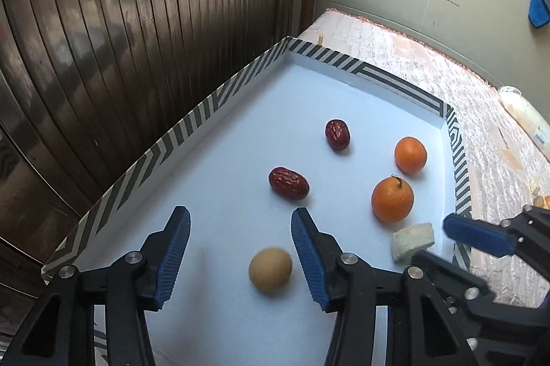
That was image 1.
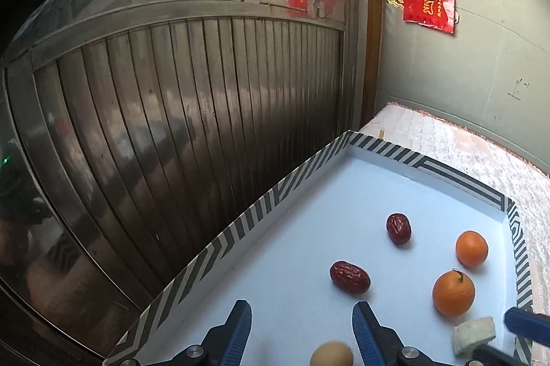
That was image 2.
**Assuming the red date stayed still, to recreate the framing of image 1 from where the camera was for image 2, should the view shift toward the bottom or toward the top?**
Toward the bottom

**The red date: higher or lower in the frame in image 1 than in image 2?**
Higher

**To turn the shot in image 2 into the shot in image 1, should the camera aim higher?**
No

